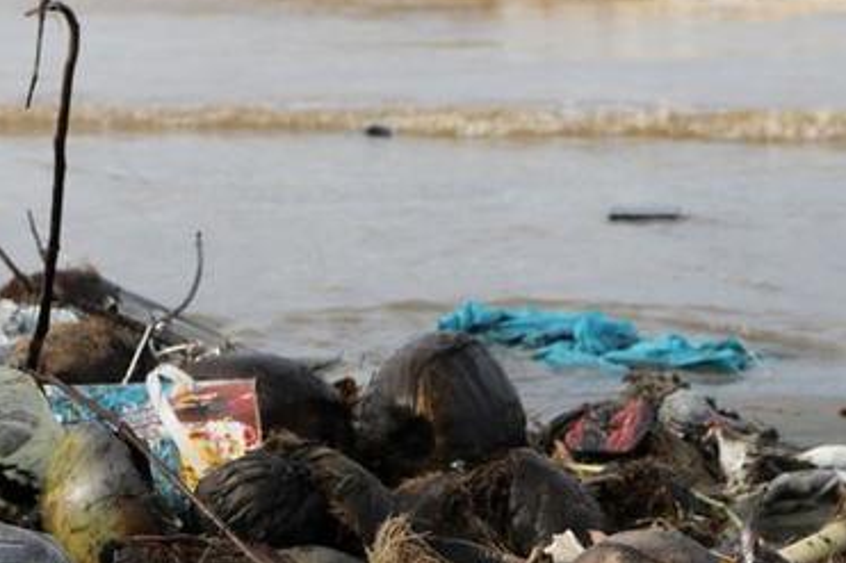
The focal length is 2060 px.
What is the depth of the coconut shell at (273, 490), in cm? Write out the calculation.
Edge pixels: (196, 496), (324, 496)
True span ≈ 36.5 cm
Apparent span = 324 - 196 = 128 px
Distance from the camera = focal length × true span / apparent span = 2060 × 36.5 / 128 = 587.4 cm
